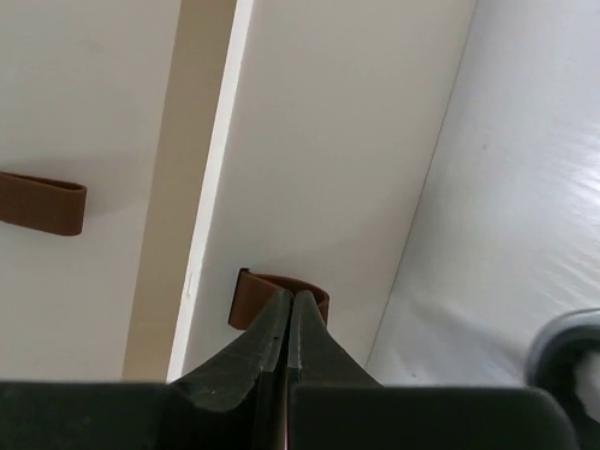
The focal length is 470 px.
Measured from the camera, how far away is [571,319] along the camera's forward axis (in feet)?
0.368

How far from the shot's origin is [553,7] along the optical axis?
0.131 m

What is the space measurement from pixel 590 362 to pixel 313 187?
89 millimetres

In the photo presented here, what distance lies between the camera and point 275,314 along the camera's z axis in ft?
0.381

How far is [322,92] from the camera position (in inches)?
5.58

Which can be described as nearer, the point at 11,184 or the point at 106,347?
the point at 11,184

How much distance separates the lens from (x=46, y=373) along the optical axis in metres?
0.245

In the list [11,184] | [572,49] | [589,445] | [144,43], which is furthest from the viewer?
[144,43]

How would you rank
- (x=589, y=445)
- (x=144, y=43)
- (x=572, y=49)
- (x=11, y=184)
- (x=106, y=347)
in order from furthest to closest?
(x=106, y=347) → (x=144, y=43) → (x=11, y=184) → (x=572, y=49) → (x=589, y=445)

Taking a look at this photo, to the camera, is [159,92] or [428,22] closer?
[428,22]

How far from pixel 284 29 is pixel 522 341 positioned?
0.359ft

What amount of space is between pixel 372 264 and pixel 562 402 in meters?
0.073

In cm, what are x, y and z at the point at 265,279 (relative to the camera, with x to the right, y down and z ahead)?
(-1.1, 1.7, 14.6)

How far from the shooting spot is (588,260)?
115mm

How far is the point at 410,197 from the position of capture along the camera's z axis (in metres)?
0.164

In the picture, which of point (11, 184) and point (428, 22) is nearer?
point (428, 22)

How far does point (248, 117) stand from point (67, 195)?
0.103 metres

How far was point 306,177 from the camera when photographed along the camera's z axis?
0.483 feet

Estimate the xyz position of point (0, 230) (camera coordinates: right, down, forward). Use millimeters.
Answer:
(-135, 3, 214)

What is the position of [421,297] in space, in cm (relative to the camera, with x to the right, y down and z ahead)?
(4.3, 2.6, 16.4)

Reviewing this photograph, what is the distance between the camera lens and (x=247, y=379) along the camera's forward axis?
7.8 centimetres

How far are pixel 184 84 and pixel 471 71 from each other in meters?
0.135

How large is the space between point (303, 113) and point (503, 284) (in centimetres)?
7.7
